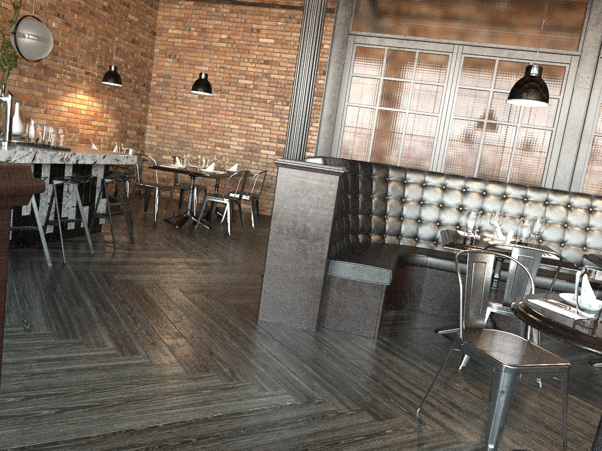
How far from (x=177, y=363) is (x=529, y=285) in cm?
212

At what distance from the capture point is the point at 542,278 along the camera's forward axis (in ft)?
13.8

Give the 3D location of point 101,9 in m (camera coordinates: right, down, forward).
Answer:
(-3.01, -3.26, 7.87)

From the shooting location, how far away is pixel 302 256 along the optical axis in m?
3.58

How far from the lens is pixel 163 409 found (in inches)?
92.2

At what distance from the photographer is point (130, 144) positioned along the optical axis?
9226 millimetres

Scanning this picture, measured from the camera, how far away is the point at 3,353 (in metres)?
2.65

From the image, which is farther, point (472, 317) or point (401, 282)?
point (401, 282)

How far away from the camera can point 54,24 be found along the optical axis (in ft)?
22.9

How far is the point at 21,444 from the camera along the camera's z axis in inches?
76.7

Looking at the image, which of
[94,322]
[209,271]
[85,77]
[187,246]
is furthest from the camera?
[85,77]

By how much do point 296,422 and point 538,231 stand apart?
2.29 metres

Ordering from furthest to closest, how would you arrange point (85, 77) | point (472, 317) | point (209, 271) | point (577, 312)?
point (85, 77), point (209, 271), point (472, 317), point (577, 312)

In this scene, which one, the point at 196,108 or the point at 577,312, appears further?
the point at 196,108

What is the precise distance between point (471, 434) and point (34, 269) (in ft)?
11.2

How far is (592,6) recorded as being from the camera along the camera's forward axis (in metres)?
4.78

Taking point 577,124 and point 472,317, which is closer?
point 472,317

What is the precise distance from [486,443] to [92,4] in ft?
25.7

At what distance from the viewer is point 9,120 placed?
4.49m

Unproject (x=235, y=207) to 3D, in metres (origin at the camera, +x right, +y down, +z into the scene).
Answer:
(-1.18, -0.33, 9.40)

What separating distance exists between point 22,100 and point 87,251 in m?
2.96

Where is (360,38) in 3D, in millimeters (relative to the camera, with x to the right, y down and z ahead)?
(603, -1910, 5319)

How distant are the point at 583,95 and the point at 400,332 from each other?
2976mm
